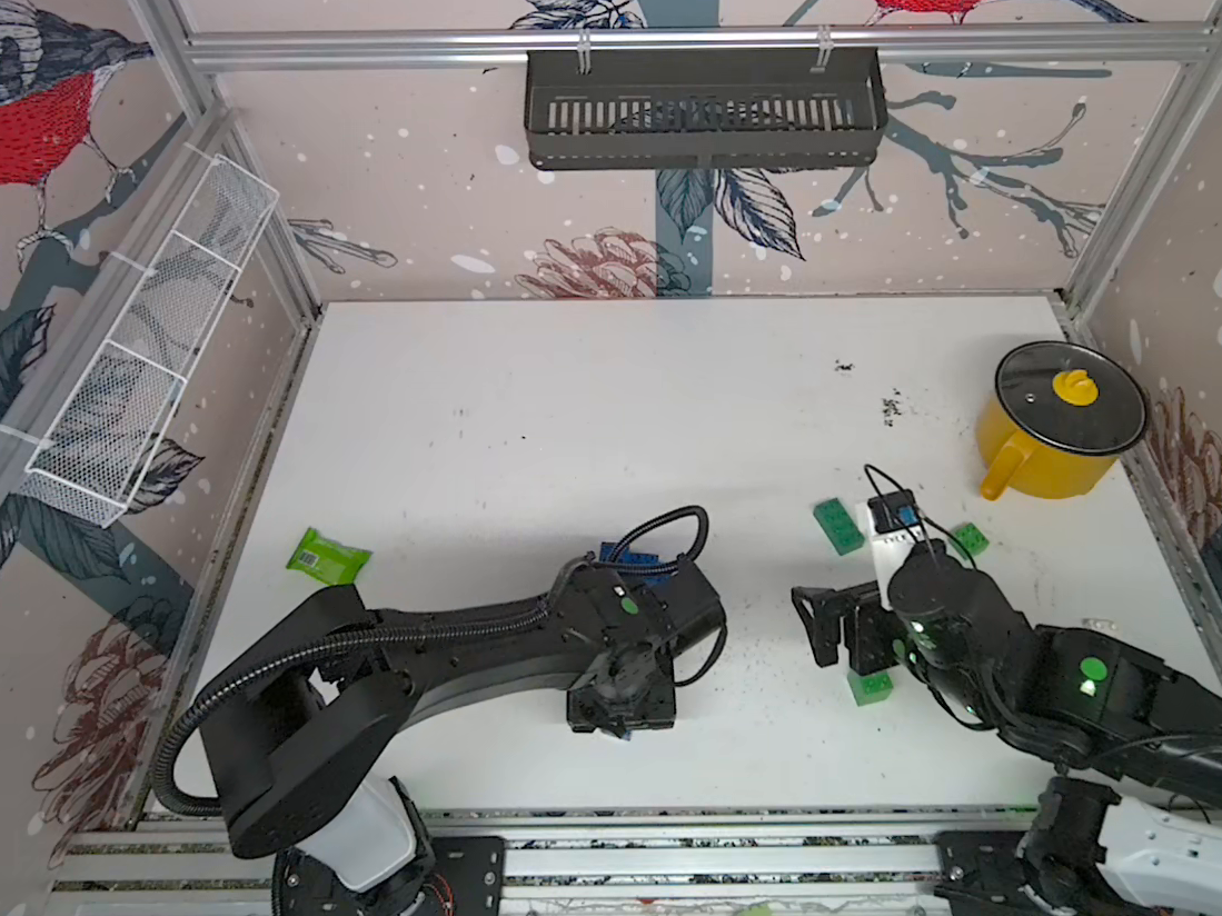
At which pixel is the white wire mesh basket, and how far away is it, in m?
(105, 437), 0.812 m
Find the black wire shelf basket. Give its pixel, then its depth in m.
(588, 109), 0.954 m
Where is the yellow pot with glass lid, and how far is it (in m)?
(1059, 416), 0.958 m
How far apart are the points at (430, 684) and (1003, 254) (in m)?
1.048
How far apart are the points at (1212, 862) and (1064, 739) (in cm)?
19.2
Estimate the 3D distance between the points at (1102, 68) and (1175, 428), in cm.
46.3
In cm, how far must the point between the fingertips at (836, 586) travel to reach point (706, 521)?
13.9
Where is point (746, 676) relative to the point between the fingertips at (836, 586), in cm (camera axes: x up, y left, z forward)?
-12.6, 7.2, 10.8
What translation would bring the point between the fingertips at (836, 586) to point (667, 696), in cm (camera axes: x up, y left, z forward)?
-10.0, 16.0, -1.0
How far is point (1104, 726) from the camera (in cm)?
50.3
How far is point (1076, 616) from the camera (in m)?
0.925
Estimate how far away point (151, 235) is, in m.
0.826
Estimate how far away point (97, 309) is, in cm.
75.2
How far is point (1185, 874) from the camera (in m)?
0.583
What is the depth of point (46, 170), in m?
0.764
